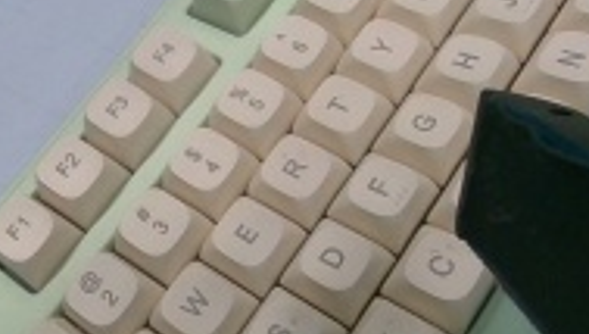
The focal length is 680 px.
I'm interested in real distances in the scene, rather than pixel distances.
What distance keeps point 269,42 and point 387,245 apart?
0.190ft

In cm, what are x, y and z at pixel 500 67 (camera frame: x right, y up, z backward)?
(4.5, 2.2, -16.2)

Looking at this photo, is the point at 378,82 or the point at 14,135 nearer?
the point at 378,82

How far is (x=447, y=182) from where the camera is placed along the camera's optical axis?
155mm

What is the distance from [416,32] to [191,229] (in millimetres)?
72

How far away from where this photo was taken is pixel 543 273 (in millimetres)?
93

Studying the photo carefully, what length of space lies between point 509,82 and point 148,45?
8.7 centimetres

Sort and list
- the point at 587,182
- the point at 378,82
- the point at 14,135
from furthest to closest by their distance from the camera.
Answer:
the point at 14,135, the point at 378,82, the point at 587,182

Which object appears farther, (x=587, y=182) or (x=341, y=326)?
(x=341, y=326)

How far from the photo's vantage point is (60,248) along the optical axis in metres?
0.153

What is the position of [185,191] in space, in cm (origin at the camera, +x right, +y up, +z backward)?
(-2.5, -0.6, -15.4)

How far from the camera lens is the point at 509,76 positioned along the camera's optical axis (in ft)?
0.539

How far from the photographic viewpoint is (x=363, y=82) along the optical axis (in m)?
0.166

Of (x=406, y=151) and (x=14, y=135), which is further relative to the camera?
(x=14, y=135)

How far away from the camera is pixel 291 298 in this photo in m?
0.142

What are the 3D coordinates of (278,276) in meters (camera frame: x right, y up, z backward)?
(-0.004, -0.024, -0.148)

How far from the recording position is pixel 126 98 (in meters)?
0.165

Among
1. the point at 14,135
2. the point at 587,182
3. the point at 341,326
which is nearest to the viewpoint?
the point at 587,182

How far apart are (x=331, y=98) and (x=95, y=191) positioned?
0.197 feet

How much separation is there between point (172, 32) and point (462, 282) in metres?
0.092

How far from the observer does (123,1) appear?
241mm

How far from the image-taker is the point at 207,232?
6.03 inches

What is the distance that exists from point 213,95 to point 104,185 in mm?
37
